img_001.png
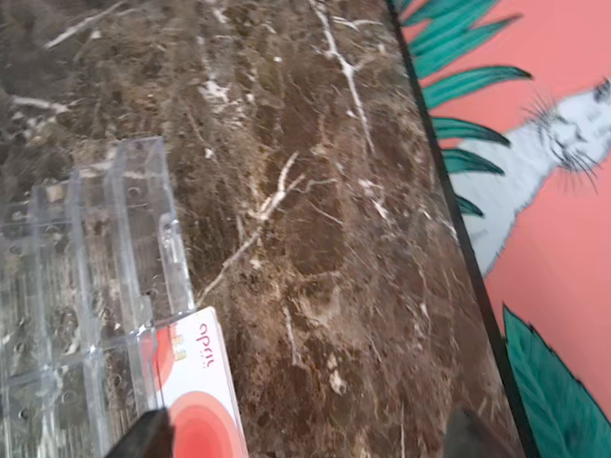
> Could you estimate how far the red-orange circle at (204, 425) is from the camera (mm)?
219
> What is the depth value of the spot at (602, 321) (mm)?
373
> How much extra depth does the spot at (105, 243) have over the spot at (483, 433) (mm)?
237
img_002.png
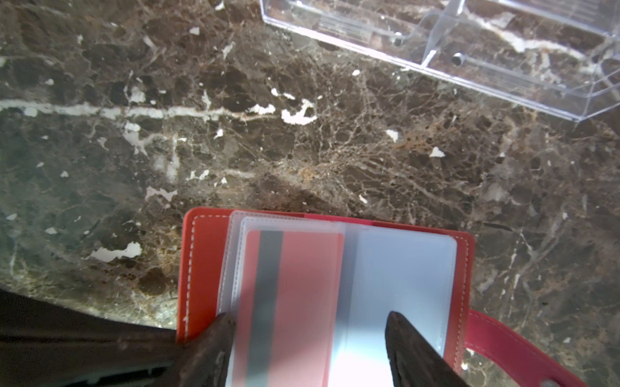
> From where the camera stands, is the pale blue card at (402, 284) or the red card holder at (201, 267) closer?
red card holder
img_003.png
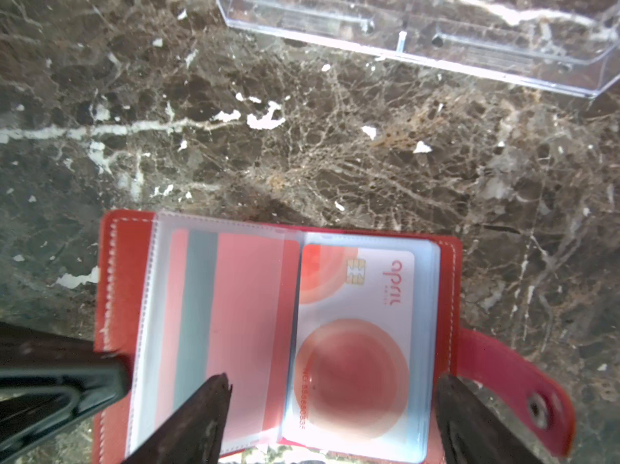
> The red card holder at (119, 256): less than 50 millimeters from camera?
no
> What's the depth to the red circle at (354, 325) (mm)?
120
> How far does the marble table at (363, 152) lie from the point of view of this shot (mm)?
137
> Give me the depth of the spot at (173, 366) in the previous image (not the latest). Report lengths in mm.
63
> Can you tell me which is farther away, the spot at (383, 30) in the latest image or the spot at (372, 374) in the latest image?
spot at (383, 30) in the latest image
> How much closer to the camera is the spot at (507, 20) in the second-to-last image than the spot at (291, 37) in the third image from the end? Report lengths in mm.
330
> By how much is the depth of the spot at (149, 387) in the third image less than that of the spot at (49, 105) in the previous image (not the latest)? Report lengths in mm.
35
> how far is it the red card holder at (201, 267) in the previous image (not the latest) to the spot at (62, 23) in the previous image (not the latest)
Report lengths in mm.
172
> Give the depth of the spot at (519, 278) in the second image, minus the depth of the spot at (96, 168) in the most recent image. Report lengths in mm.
-35
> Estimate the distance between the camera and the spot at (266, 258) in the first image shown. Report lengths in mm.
366
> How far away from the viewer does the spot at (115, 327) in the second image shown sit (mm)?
76
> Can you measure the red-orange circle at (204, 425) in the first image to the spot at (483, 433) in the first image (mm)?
166
